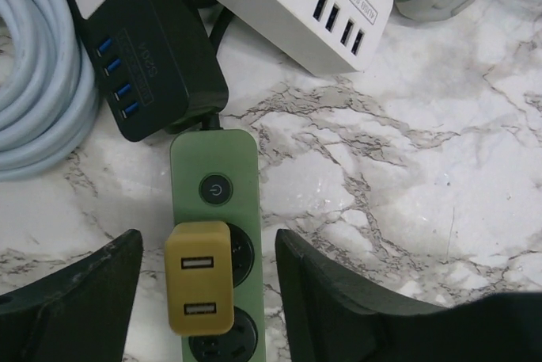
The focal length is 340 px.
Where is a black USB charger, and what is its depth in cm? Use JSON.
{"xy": [160, 77], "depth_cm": 14.9}
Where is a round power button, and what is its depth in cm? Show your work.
Location: (215, 185)
Opposite edges: (200, 189), (232, 189)
Span in the image = 232 - 200 = 32 px
True span ≈ 1.6 cm
Depth = focal length · true span / span in the image = 340 · 1.6 / 32 = 17.0 cm
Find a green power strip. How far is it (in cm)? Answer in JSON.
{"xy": [213, 154], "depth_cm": 17.6}
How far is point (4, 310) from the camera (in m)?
0.064
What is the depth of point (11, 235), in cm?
19.8
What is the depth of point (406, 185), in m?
0.218
